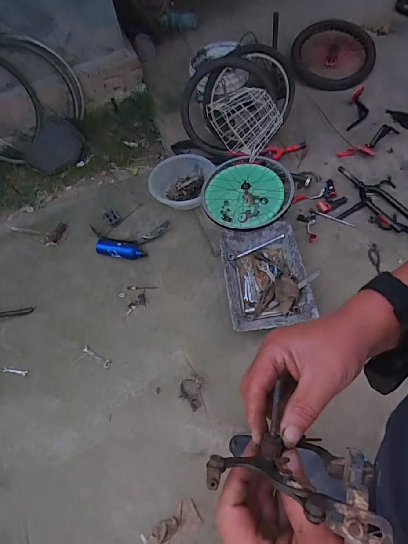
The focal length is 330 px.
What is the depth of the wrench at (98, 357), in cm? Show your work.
Edge pixels: (82, 348), (110, 366)
Real size parallel to the image plane ≈ 13.2 cm
Apparent size = √((110 − 82)² + (366 − 348)²) = 33 px
Depth = focal length × real size ÷ apparent size = 330 × 13.2 ÷ 33 = 132.0 cm
